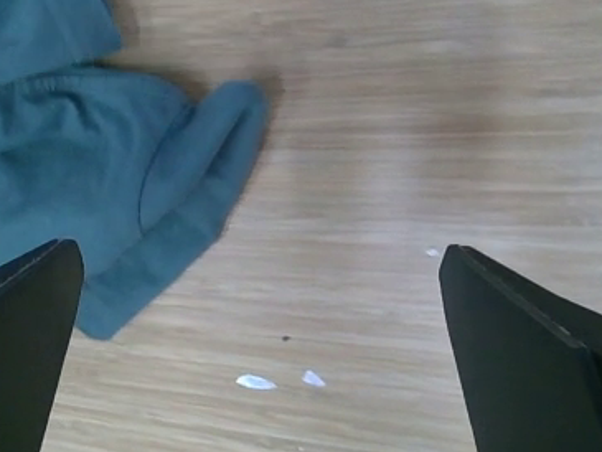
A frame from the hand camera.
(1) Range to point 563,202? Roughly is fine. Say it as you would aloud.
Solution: two hundred thirty-nine millimetres
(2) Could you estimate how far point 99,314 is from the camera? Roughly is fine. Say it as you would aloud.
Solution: three hundred millimetres
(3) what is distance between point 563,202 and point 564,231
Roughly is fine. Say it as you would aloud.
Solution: eleven millimetres
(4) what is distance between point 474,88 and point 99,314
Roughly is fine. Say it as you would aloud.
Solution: one hundred ninety-three millimetres
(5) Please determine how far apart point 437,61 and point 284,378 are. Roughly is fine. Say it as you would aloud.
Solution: one hundred fifty-three millimetres
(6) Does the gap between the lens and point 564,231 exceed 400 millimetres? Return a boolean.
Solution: false
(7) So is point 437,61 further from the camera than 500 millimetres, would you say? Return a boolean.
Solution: false
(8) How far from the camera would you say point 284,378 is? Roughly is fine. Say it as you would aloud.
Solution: two hundred ninety-seven millimetres
